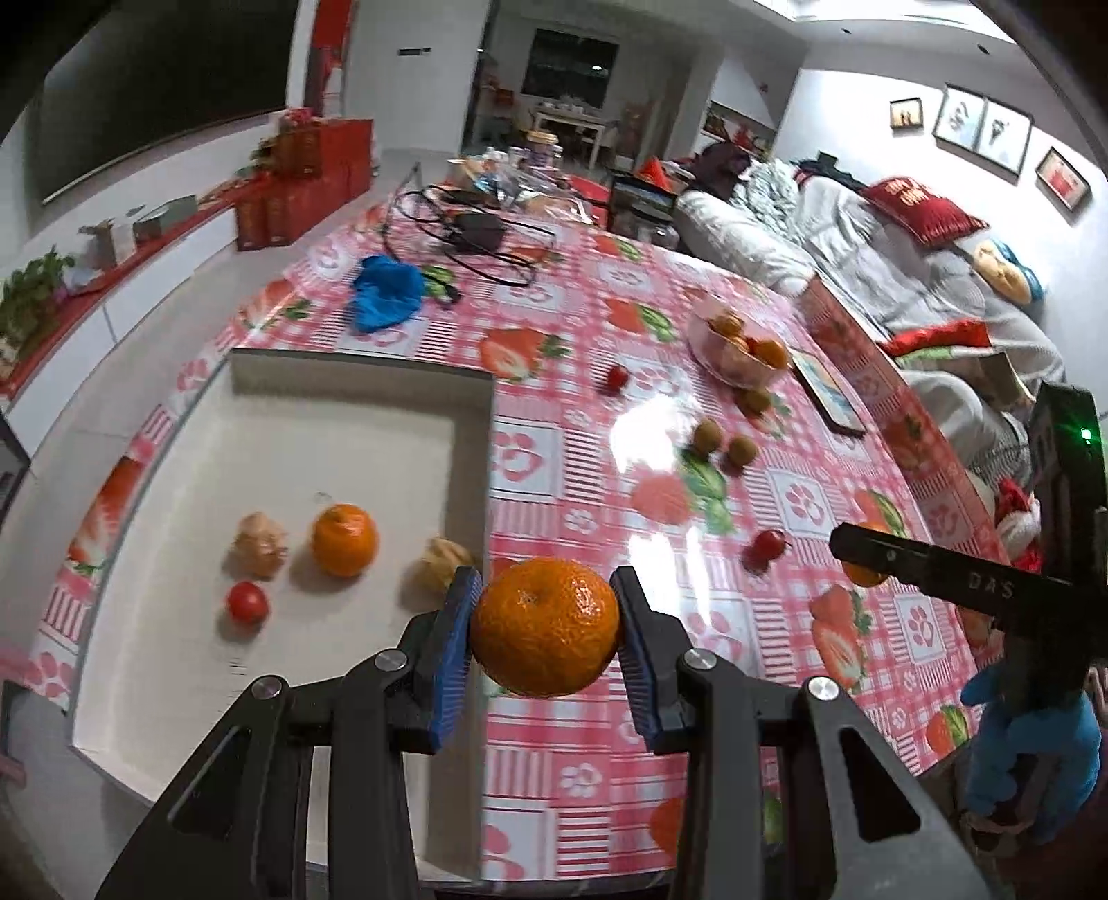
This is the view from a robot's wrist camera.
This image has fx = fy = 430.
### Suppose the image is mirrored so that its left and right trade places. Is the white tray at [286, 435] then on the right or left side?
Right.

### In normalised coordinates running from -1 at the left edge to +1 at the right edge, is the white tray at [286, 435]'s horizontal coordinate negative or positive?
Negative.

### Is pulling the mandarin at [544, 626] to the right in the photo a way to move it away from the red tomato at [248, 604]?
Yes.

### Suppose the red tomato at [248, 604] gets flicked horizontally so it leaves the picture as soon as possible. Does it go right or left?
Left.

